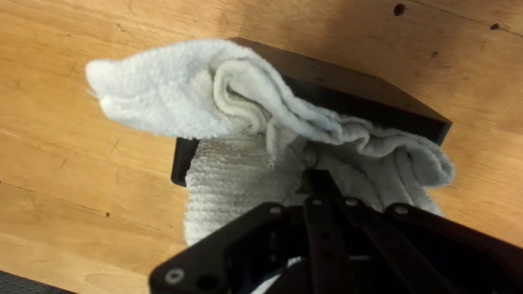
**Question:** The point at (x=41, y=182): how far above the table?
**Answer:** Its height is 0 mm.

